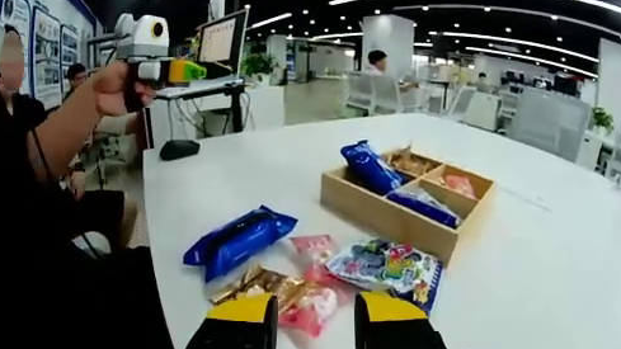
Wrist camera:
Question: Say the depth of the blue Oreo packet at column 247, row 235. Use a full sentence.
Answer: The blue Oreo packet at column 247, row 235 lies at roughly 25 cm from the camera.

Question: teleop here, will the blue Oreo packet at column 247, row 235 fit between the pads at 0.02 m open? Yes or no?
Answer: no

